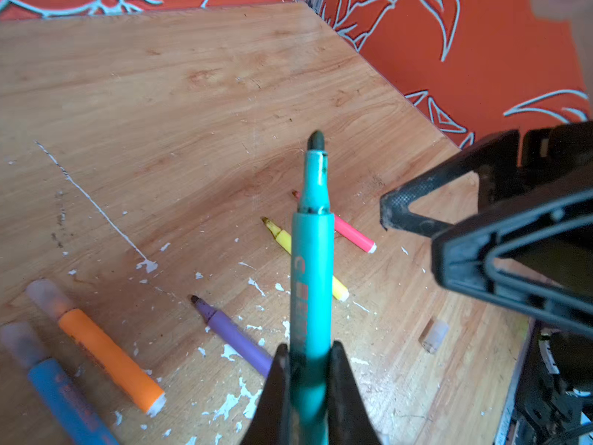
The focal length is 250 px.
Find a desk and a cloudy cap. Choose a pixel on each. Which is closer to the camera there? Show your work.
Desk: at (174, 96), depth: about 33.8 cm
Cloudy cap: at (47, 297), depth: about 19.4 cm
Comparison: 19.4 < 33.8
Closer: cloudy cap
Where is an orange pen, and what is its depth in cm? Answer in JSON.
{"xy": [109, 354], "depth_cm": 18.8}
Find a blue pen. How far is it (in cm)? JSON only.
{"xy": [63, 397], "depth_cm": 17.2}
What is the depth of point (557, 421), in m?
0.283
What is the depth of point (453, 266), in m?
0.075
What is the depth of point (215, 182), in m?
0.297
